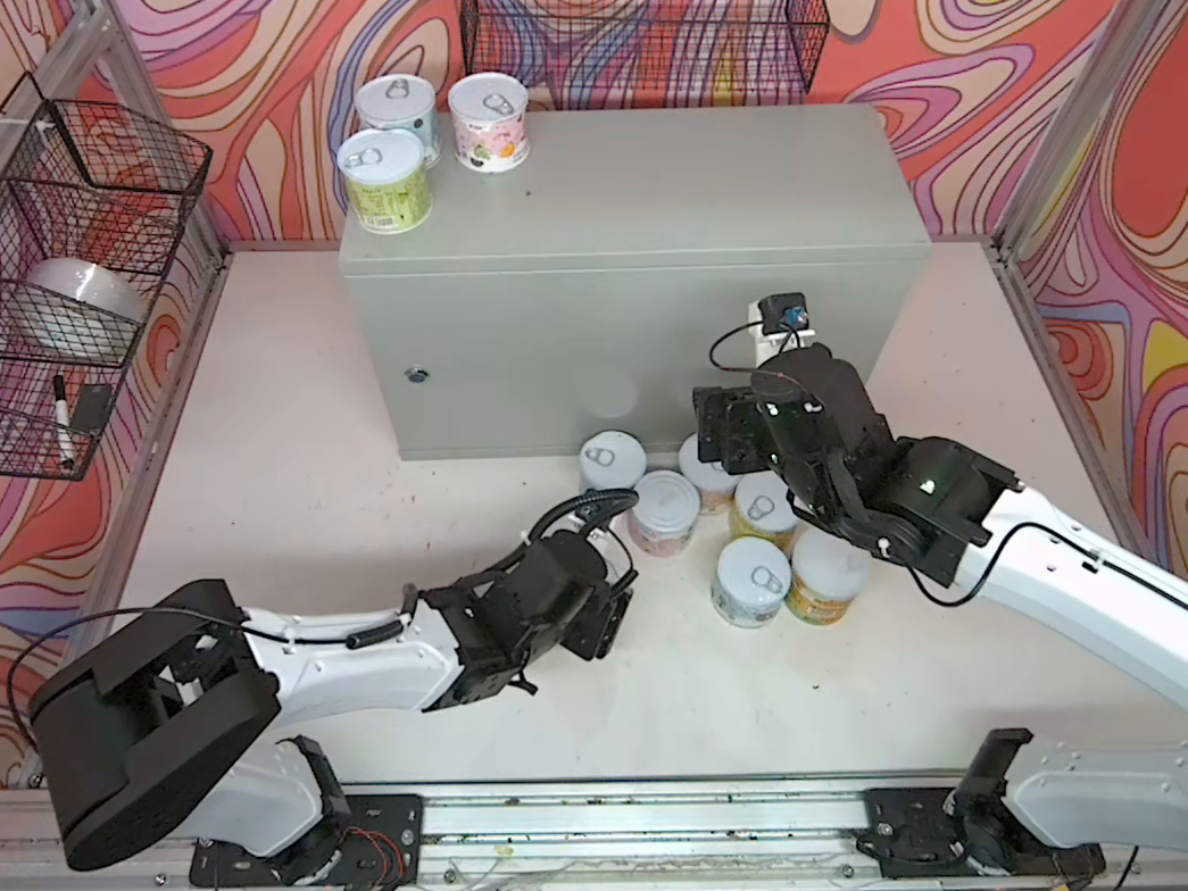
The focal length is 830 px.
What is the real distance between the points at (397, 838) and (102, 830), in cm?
39.5
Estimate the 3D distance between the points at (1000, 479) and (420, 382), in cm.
55.5
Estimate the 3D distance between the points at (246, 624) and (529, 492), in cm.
51.3
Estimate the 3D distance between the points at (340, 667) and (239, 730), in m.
0.084
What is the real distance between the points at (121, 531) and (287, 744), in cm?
47.8
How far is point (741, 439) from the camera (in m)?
0.676
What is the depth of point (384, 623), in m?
0.567
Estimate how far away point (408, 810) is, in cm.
75.7
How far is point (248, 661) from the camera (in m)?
0.470
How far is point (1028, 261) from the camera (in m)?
1.262
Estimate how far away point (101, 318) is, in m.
0.724
